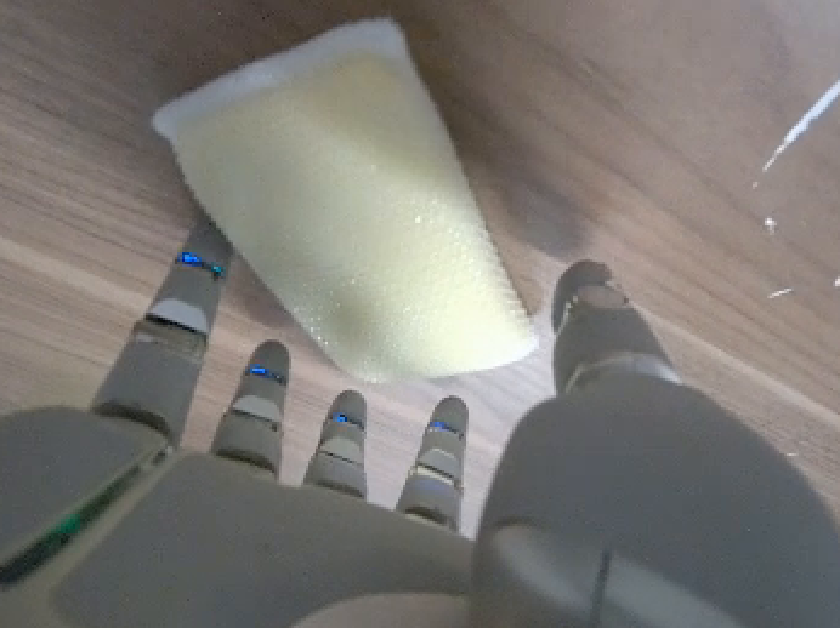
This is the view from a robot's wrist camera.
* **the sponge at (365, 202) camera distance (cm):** 14
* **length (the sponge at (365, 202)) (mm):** 101
